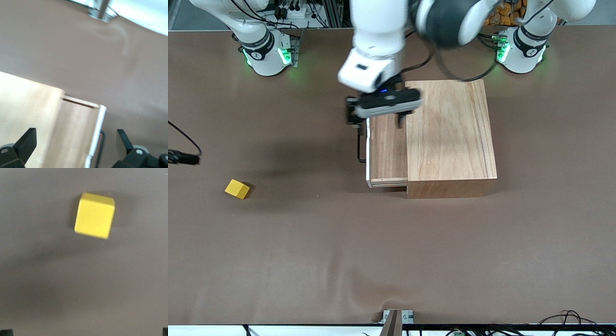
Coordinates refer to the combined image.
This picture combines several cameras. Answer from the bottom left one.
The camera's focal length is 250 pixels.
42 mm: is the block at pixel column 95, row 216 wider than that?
yes
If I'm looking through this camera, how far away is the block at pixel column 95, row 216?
368 mm
